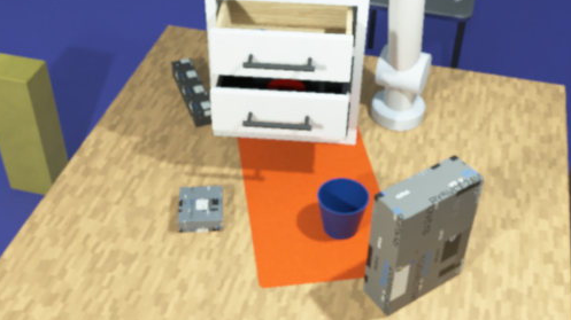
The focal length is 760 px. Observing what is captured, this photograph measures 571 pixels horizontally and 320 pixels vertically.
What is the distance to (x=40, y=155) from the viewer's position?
255.5cm

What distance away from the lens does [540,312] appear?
1218 mm

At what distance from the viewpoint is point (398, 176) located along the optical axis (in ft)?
4.751

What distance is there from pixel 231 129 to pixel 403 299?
1.368ft

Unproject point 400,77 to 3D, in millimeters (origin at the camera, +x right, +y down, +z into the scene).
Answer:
(223, -160, 1473)

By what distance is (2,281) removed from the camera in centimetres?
124.7

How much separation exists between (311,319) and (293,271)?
0.326 feet

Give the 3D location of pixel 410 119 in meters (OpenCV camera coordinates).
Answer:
(0.251, -0.081, 1.529)

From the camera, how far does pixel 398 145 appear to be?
1.515m

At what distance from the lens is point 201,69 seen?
1701 millimetres

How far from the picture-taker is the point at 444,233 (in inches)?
45.44

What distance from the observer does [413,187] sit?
1.109 metres

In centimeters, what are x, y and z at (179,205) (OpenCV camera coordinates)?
(-18.6, 8.1, 134.1)

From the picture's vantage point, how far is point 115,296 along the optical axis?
1228 mm
